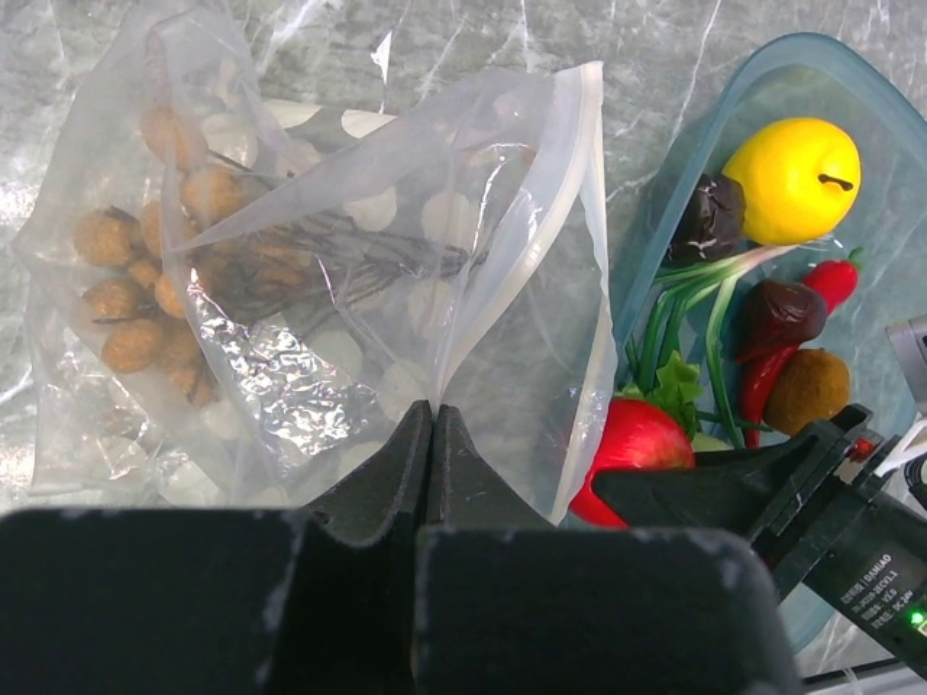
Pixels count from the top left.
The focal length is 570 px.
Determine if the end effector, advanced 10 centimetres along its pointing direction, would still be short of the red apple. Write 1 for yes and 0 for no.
0
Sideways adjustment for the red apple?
Right: 10.4 centimetres.
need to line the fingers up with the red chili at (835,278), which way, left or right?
Right.
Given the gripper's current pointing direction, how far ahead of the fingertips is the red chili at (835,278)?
22.3 centimetres.
